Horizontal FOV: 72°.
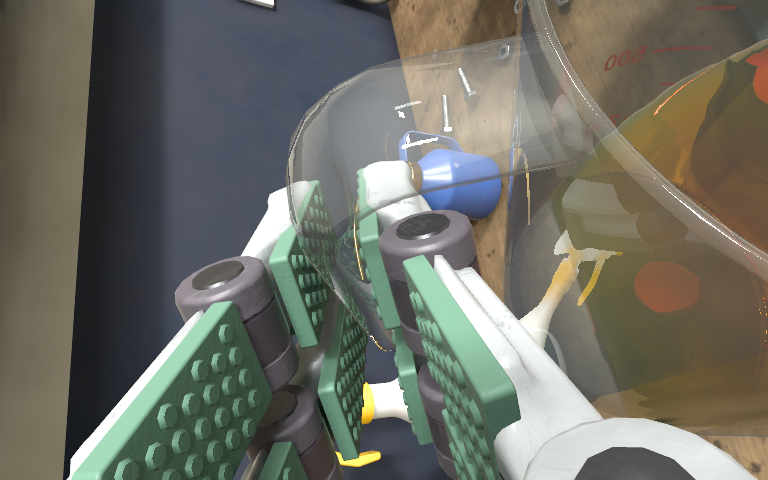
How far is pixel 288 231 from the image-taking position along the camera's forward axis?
10.4 cm

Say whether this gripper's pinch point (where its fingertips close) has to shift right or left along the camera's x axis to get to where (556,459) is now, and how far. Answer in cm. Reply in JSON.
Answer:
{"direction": "right", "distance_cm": 1.9}

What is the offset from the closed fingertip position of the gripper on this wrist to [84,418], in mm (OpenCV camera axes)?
(-245, 137, 311)

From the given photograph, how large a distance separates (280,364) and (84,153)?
0.54 metres

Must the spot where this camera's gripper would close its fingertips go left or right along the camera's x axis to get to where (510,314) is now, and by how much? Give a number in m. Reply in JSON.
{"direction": "right", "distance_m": 0.022}

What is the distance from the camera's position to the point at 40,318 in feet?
1.49

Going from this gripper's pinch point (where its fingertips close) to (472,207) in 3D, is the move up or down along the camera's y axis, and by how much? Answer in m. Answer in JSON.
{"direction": "up", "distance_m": 0.049}

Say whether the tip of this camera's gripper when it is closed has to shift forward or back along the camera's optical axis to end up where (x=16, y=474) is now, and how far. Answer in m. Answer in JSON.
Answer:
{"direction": "forward", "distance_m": 0.276}

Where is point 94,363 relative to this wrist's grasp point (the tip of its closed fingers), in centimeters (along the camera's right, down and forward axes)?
(-24.8, 9.6, 33.1)

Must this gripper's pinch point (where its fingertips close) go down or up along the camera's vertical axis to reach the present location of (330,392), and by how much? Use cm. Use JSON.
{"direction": "down", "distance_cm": 1.8}

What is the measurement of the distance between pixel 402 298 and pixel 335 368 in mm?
33

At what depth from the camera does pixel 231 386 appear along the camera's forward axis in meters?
0.08

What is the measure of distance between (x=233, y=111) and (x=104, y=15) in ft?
0.59

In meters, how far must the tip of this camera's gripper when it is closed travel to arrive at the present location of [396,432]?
0.48

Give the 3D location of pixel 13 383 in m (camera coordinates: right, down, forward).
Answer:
(-0.302, 0.117, 0.427)

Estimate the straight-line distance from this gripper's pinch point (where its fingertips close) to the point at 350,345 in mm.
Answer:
14

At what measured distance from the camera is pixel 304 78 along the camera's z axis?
0.72m

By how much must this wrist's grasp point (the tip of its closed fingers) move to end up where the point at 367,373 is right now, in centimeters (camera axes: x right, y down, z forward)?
(-1.3, 13.4, 44.8)

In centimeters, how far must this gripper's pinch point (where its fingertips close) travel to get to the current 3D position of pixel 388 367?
48.1

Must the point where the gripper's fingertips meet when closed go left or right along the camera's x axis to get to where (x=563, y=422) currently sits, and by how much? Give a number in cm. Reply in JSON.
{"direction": "right", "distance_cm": 2.3}
